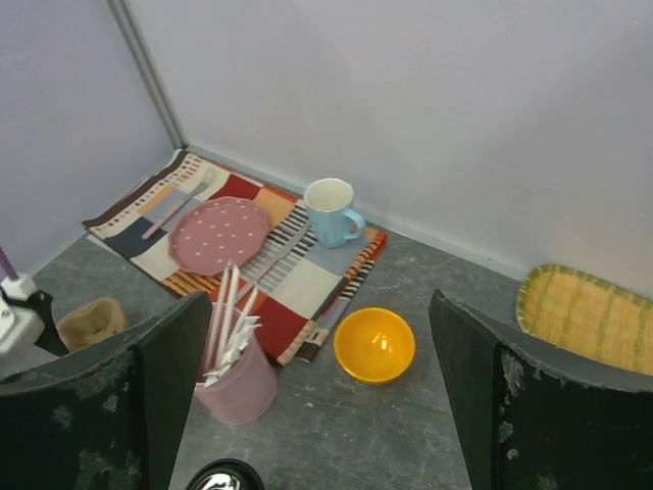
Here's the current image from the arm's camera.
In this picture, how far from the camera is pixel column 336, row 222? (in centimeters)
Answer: 67 centimeters
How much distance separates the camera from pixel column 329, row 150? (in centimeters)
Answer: 76 centimeters
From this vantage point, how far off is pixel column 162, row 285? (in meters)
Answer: 0.72 meters
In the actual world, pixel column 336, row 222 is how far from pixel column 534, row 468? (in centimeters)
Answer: 60 centimeters
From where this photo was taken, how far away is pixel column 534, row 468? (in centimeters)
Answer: 8 centimeters
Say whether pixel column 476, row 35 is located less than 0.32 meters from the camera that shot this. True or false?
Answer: false
